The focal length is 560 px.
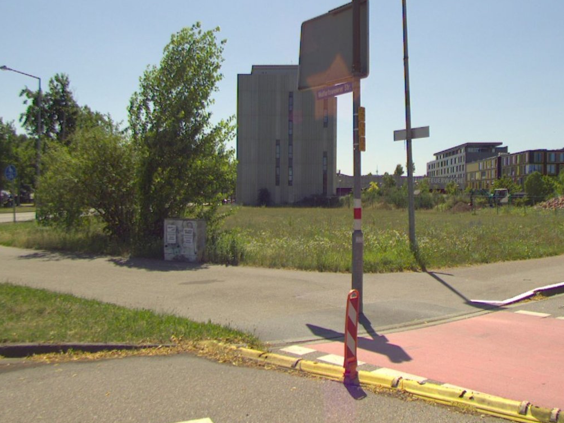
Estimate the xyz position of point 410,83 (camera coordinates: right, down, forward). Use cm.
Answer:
(310, -297, 1332)

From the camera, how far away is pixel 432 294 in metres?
9.28

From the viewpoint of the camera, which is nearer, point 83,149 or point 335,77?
point 335,77

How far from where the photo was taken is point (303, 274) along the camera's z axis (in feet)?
36.5

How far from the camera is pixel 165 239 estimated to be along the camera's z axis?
13839mm

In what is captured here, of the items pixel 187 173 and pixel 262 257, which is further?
pixel 187 173

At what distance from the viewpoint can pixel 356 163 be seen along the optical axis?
786 centimetres

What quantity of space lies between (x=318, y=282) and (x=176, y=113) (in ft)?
20.0

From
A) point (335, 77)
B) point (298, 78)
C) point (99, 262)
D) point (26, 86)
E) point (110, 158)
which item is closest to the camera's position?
point (335, 77)

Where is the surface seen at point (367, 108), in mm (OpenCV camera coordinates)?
(1213, -1408, 7874)

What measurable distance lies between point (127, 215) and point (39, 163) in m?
3.00

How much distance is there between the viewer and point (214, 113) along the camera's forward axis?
16113 millimetres

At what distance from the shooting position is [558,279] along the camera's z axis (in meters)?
10.6

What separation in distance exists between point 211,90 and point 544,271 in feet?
32.0

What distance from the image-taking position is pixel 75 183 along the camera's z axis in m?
16.7

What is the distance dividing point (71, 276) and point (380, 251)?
6.66 m

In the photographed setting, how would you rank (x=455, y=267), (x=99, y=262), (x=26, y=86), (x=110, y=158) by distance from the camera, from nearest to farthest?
(x=455, y=267) → (x=99, y=262) → (x=110, y=158) → (x=26, y=86)

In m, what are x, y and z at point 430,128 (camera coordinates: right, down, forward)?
(3.56, -1.91, 13.22)

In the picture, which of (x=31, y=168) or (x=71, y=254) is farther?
(x=31, y=168)

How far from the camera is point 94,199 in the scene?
15420 millimetres

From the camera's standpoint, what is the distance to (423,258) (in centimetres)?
1284

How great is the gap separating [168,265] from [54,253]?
4.44 metres

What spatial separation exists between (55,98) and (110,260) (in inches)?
1257
